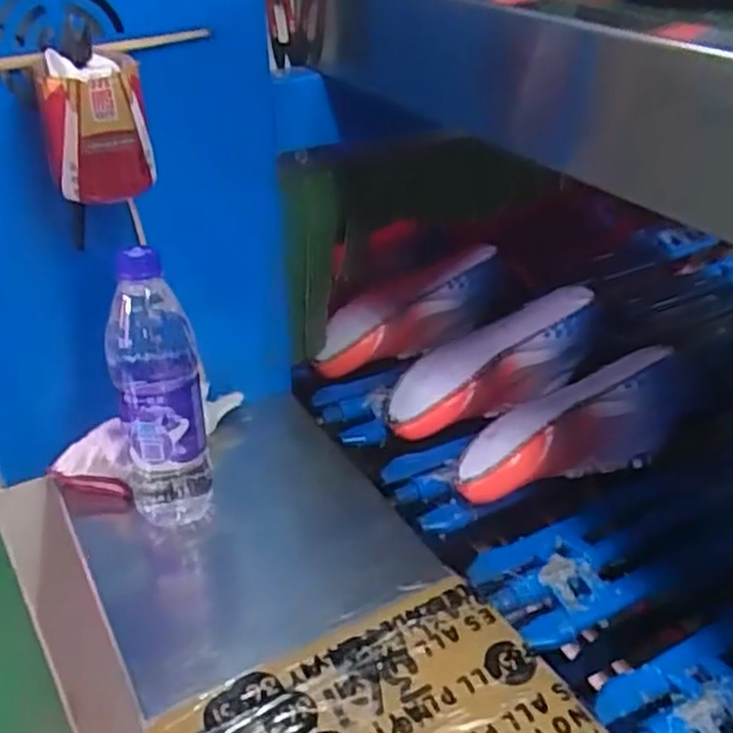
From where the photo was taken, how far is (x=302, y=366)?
86.9 centimetres

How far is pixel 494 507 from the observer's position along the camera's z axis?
2.253ft

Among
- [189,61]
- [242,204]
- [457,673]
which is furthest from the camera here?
[242,204]

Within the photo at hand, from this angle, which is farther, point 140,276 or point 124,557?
point 124,557

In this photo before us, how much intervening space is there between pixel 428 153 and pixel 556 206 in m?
0.524

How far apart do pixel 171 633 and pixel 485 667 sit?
1.012 feet

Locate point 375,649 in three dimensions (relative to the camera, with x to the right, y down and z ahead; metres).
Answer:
(0.006, 0.192, 0.524)

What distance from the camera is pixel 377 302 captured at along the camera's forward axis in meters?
0.899

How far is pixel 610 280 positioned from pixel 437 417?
1.320ft

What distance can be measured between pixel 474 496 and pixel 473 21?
0.381 meters

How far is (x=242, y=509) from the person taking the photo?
0.694m

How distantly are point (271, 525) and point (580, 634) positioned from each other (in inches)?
10.75

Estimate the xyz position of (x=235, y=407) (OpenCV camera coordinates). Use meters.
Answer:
(-0.125, 0.038, 0.733)

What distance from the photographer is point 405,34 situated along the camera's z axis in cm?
59.2

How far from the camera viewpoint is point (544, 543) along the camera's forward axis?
647mm

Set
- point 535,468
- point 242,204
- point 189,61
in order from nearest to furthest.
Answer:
point 189,61 < point 535,468 < point 242,204

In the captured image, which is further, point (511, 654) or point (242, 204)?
point (242, 204)

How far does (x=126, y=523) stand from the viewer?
2.188 ft

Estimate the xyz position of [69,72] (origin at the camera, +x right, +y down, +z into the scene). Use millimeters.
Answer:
(-191, -189, 499)

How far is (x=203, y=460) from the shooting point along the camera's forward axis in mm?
640

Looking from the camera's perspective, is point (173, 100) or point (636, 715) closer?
point (636, 715)

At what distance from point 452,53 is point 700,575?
467mm

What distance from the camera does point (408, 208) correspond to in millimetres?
746
